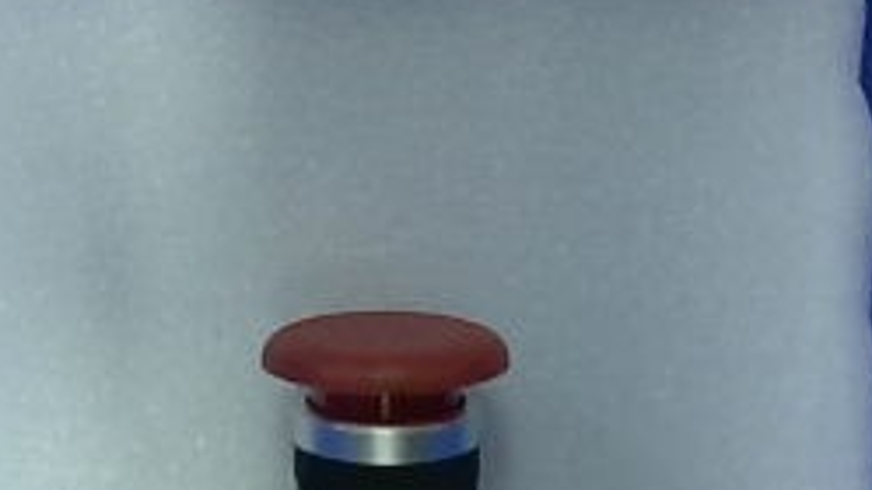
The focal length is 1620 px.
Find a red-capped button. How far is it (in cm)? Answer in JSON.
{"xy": [376, 369], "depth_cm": 24.4}
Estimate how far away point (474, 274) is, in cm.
27.0
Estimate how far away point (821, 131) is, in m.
0.270
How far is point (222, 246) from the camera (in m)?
0.269
